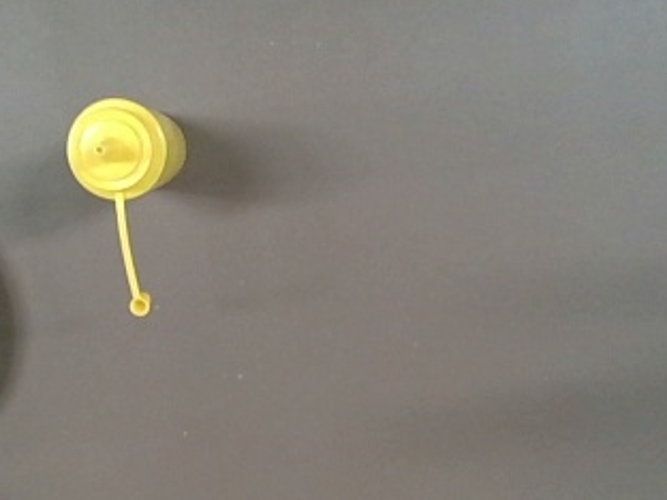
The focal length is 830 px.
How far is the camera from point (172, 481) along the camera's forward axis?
56.4 cm

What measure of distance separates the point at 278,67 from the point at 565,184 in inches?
7.87

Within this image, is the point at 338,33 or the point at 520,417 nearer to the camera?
the point at 338,33

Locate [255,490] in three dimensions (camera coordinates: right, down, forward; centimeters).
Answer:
(-5.5, 17.0, 57.0)

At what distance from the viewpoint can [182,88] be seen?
531 mm

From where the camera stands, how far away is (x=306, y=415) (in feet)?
1.857

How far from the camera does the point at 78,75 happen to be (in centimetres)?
52.4

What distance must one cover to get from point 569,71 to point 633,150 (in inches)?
2.62

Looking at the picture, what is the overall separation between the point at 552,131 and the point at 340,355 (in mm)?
198

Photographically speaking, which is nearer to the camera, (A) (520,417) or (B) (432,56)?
(B) (432,56)

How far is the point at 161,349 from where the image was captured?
551 mm

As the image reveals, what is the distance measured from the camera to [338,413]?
1.863 ft

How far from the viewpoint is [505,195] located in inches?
22.00

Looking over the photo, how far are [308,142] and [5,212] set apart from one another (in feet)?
0.666

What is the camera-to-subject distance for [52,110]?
0.525m

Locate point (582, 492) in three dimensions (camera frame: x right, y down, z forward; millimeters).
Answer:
(177, 174, 592)

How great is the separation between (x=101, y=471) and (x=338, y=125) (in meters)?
0.287

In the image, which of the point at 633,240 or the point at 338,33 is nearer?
the point at 338,33

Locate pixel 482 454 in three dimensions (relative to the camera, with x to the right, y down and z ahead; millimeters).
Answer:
(104, 144, 581)

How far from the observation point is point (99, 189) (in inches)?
15.41

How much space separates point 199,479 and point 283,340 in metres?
0.117
